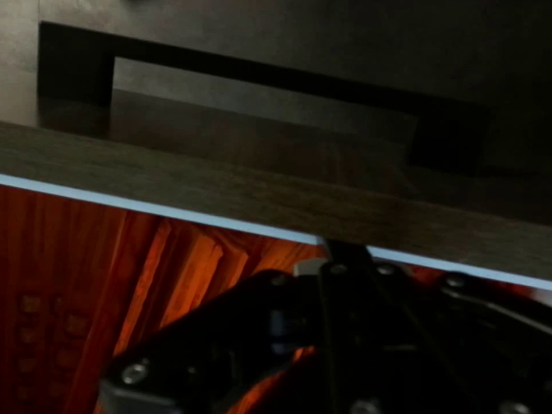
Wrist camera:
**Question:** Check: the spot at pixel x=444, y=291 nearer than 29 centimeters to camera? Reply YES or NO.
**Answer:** YES.

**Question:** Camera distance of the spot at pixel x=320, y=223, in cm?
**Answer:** Approximately 14.4 centimeters.

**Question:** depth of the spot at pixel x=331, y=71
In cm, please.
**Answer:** It's roughly 100.6 centimeters from the lens.

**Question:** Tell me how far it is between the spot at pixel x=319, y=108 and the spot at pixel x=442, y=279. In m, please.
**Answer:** About 0.954 meters, straight-line.

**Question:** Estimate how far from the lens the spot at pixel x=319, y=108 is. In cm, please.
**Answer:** Approximately 104.0 centimeters.

